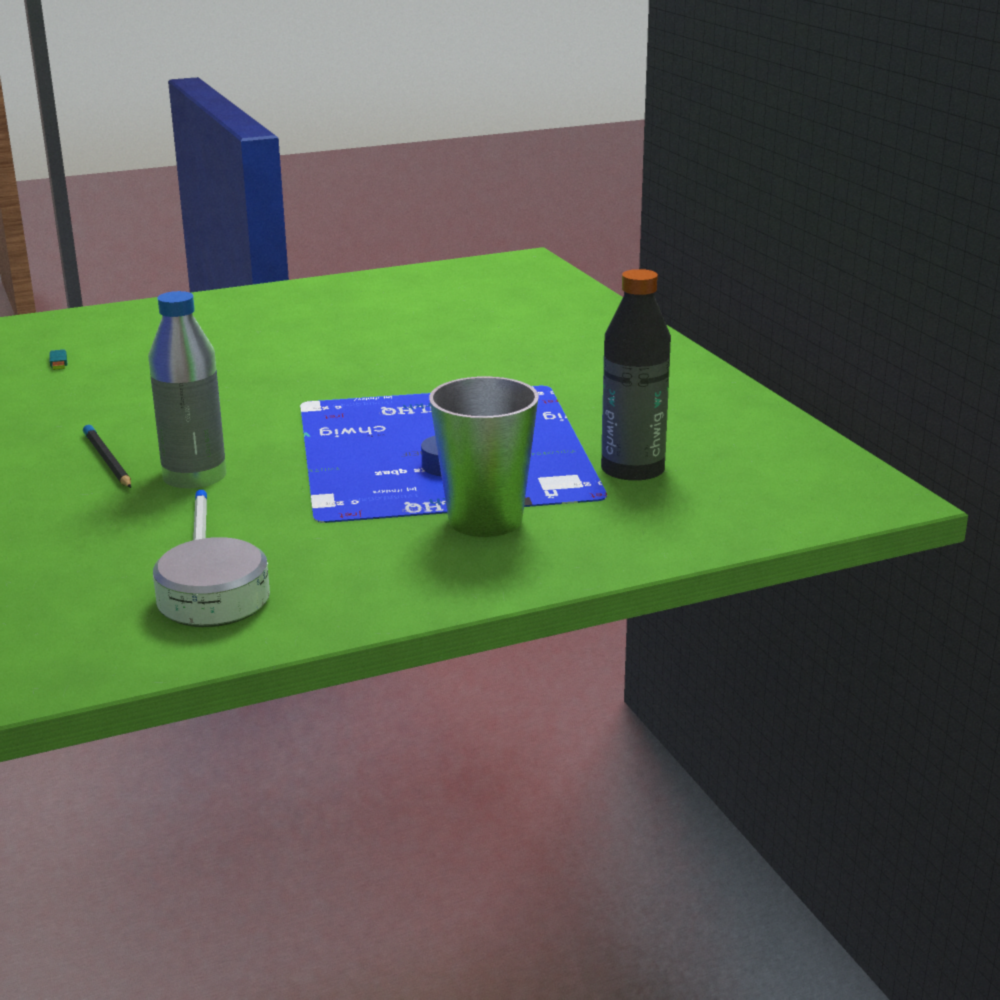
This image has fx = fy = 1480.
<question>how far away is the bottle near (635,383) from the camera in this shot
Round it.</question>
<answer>roughly 128 centimeters</answer>
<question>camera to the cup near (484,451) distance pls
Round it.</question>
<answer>roughly 117 centimeters</answer>
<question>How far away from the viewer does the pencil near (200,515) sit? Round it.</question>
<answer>roughly 124 centimeters</answer>
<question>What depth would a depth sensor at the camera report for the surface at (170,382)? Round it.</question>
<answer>roughly 127 centimeters</answer>
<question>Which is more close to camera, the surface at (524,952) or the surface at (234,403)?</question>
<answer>the surface at (234,403)</answer>
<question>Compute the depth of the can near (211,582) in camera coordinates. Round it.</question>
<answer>roughly 108 centimeters</answer>
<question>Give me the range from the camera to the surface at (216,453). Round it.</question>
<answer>roughly 131 centimeters</answer>
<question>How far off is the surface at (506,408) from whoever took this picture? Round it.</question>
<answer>roughly 124 centimeters</answer>
